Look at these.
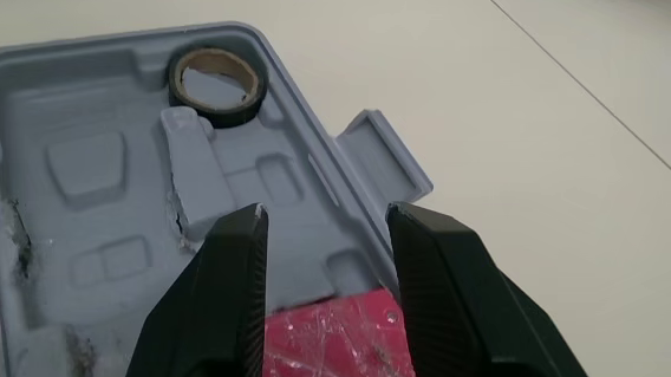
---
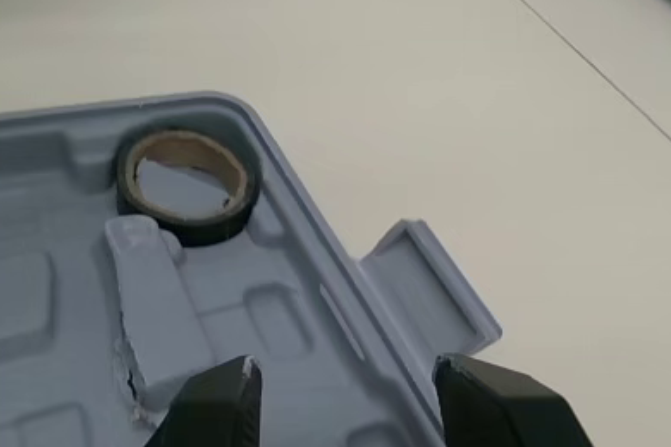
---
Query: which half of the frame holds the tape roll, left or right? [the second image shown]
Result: Left.
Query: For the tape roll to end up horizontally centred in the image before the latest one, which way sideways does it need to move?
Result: Right.
